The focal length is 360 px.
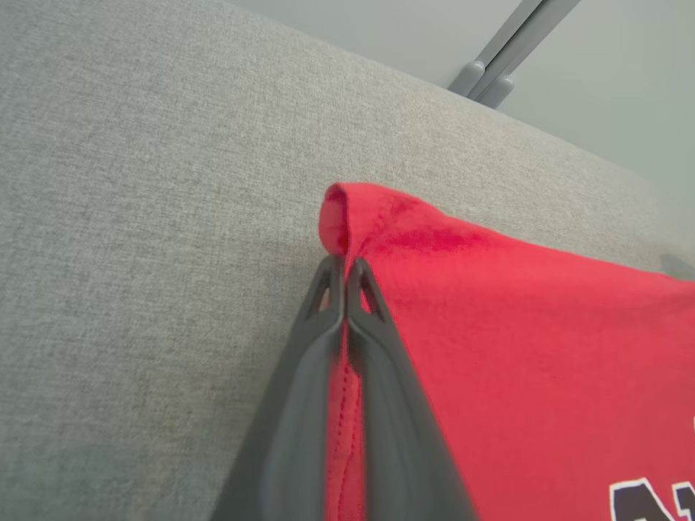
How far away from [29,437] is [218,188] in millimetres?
105

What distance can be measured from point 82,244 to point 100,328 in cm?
3.1

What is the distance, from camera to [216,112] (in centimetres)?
16.8

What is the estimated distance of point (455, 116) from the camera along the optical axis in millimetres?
263

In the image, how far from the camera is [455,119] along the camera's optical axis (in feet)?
0.859

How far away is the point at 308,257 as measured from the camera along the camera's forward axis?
15.2cm

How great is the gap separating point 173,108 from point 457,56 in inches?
23.63

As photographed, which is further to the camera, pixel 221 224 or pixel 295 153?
pixel 295 153

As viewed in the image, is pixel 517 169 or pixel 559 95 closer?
pixel 517 169

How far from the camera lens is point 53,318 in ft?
0.349

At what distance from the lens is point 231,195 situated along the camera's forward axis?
150 mm

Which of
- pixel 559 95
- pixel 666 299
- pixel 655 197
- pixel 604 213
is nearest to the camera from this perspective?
pixel 666 299

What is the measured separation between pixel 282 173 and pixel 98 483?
133 mm

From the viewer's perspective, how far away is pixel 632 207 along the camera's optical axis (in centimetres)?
32.7

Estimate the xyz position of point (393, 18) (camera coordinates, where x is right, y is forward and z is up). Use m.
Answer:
(0.075, 0.552, 0.389)

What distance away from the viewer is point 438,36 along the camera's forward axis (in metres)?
0.578

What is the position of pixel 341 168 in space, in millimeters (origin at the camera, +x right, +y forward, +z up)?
(-3, 184, 49)

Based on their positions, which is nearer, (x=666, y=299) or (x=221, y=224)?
(x=221, y=224)

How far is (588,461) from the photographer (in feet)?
0.534

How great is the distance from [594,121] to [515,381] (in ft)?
2.560

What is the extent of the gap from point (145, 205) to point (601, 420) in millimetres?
235

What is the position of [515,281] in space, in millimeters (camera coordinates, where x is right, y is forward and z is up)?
(89, 189, -11)

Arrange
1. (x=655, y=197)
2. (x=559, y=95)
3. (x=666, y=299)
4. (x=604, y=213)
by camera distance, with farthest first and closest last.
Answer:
1. (x=559, y=95)
2. (x=655, y=197)
3. (x=604, y=213)
4. (x=666, y=299)
